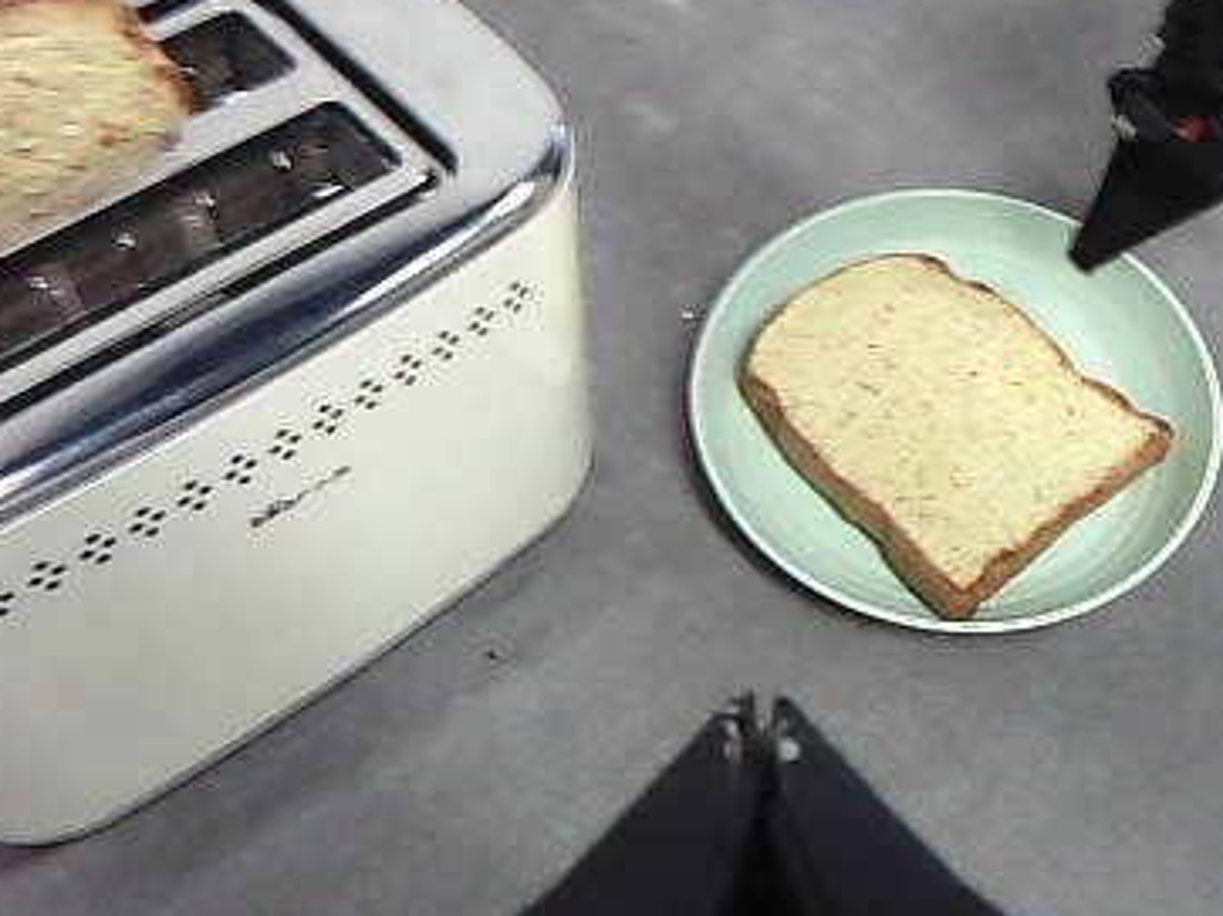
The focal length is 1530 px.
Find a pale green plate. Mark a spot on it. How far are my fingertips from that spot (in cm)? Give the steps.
Where the fingertips would meet: pixel (757, 751), depth: about 13.3 cm
Pale green plate: pixel (1119, 322), depth: about 64.5 cm
Ahead = object depth - fingertip depth = 64.5 - 13.3 = 51.2 cm
Right of the fingertips: about 15.2 cm
Down from the fingertips: about -7.7 cm
Total distance = sqrt(ahead^2 + right^2 + down^2) = sqrt(51.2^2 + 15.2^2 + (-7.7)^2) = 54.0 cm
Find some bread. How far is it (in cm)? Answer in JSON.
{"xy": [917, 397], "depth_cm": 59.9}
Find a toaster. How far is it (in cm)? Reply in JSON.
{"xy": [82, 505], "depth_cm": 38.0}
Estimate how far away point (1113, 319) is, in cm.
64.6
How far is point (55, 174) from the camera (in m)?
0.431
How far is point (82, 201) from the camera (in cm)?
42.2
